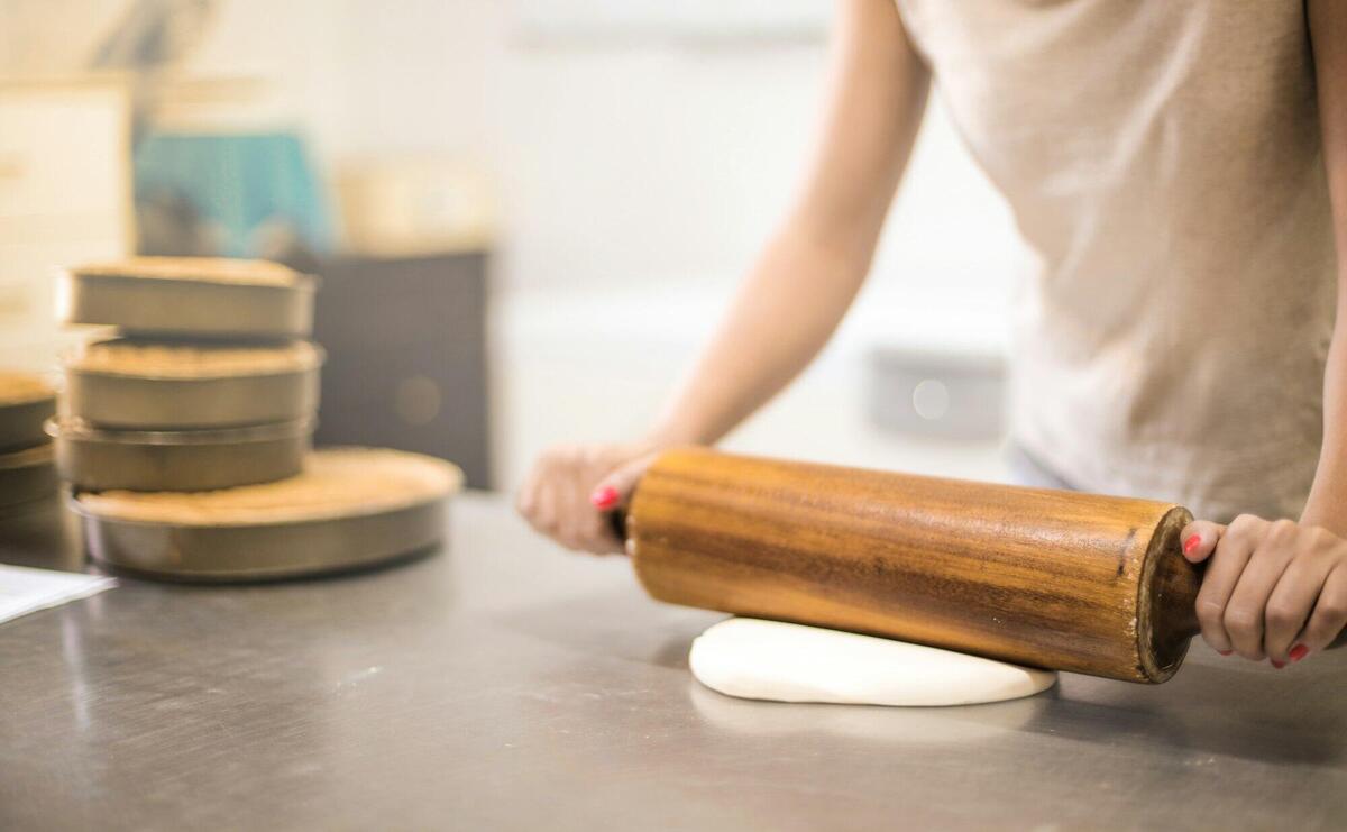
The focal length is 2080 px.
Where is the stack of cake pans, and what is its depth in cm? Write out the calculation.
Pixel: (221, 431)
Endpoints: (63, 310), (386, 560)
Apparent size = sqrt((386 - 63)^2 + (560 - 310)^2) = 408 px
Physical size ≈ 28.4 cm
Distance from the camera = focal length * physical size / apparent size = 2080 * 28.4 / 408 = 144.8 cm
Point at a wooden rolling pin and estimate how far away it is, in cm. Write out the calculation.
Pixel: (921, 561)
Endpoints: (629, 518), (1194, 597)
Apparent size = sqrt((1194 - 629)^2 + (597 - 518)^2) = 570 px
Physical size ≈ 32.4 cm
Distance from the camera = focal length * physical size / apparent size = 2080 * 32.4 / 570 = 118.2 cm
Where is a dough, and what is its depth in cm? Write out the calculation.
Pixel: (850, 667)
Endpoints: (692, 654), (1050, 685)
Apparent size = sqrt((1050 - 692)^2 + (685 - 654)^2) = 359 px
Physical size ≈ 20.4 cm
Distance from the camera = focal length * physical size / apparent size = 2080 * 20.4 / 359 = 118.2 cm
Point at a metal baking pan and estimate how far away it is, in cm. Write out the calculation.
Pixel: (262, 545)
Endpoints: (89, 552), (442, 536)
Apparent size = sqrt((442 - 89)^2 + (552 - 536)^2) = 353 px
Physical size ≈ 24.1 cm
Distance from the camera = focal length * physical size / apparent size = 2080 * 24.1 / 353 = 142.0 cm
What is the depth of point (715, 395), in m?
1.442
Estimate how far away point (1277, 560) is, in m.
1.078
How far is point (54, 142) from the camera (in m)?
1.776
